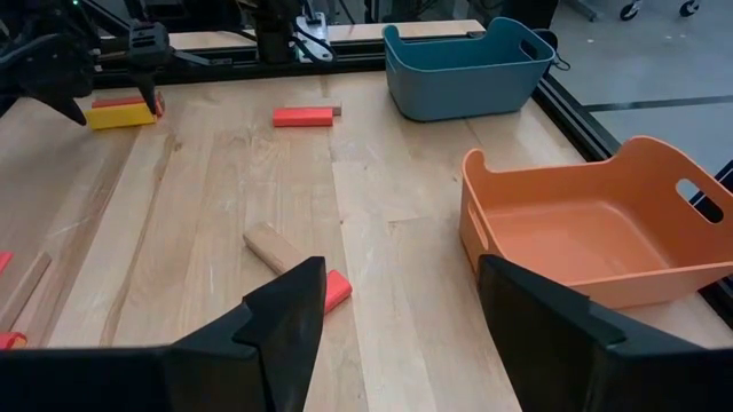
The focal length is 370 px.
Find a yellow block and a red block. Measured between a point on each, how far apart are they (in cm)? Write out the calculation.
Yellow block: at (126, 115), depth ≈ 45.3 cm
Red block: at (304, 116), depth ≈ 46.5 cm
Gap across the image ≈ 21.8 cm
Depth gap = 46.5 - 45.3 = 1.2 cm
Distance = √(gap across the image² + depth gap²) = √(21.8² + 1.2²) = 21.8 cm
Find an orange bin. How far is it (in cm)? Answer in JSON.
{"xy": [591, 222], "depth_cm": 36.4}
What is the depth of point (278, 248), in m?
0.328
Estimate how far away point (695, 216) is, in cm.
30.9
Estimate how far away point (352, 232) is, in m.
0.357
